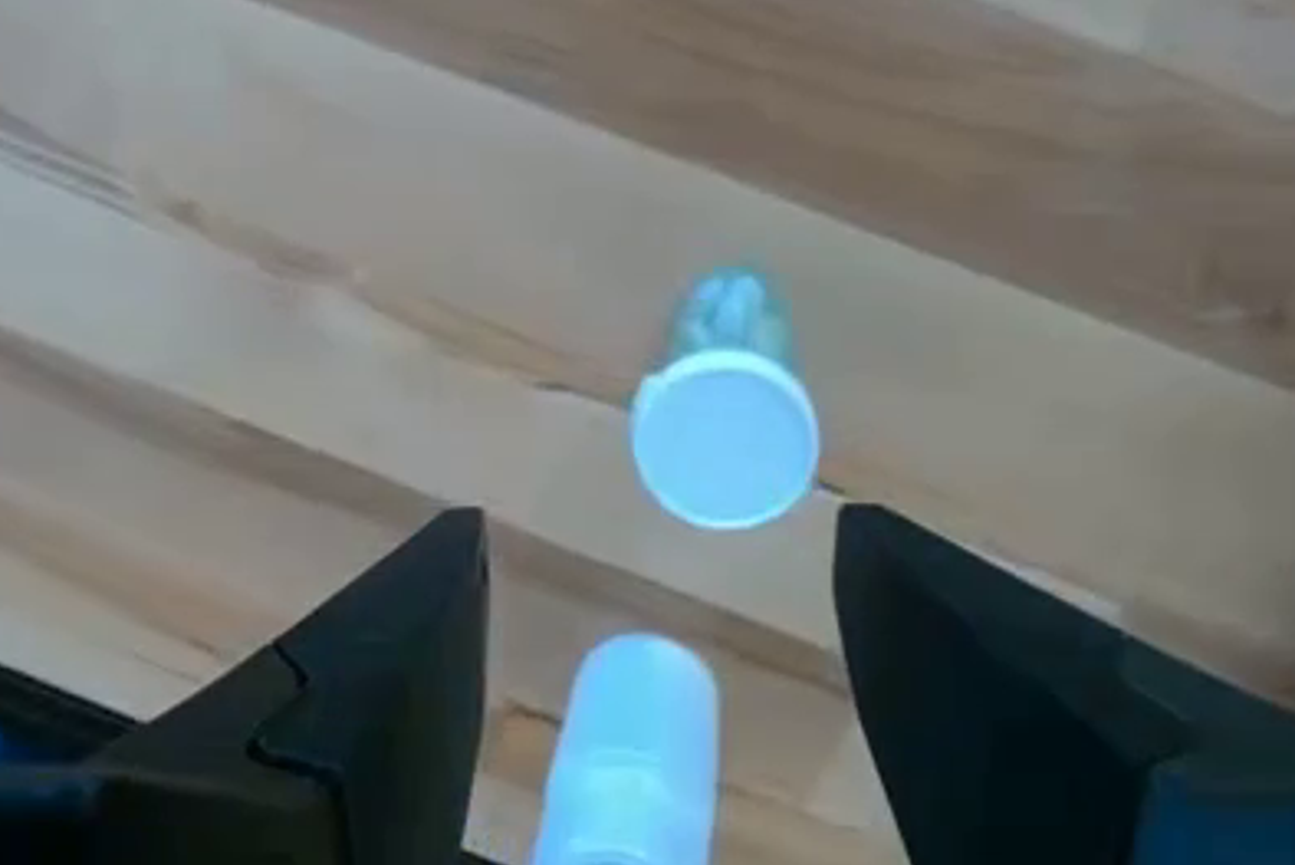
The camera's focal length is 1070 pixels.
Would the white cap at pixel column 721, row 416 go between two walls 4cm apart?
Yes
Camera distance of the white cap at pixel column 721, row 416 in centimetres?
The white cap at pixel column 721, row 416 lies at roughly 15.0cm from the camera.
